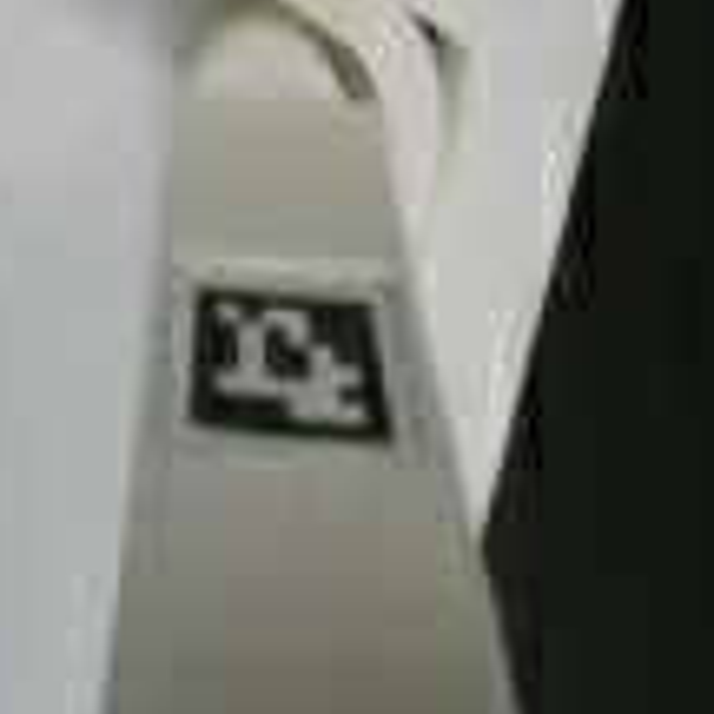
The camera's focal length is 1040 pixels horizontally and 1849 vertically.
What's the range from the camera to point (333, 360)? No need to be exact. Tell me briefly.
11 cm, roughly.

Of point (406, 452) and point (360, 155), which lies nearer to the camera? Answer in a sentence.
Point (406, 452) is in front.

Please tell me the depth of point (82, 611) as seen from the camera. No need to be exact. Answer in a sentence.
It's roughly 21 cm from the lens.

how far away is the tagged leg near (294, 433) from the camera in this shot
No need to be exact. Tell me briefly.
Looks like 10 cm.

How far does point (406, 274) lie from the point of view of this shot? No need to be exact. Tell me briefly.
13 cm or so.

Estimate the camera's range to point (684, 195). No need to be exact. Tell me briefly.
Roughly 21 cm from the viewpoint.

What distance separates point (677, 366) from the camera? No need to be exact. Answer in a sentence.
It's about 22 cm away.

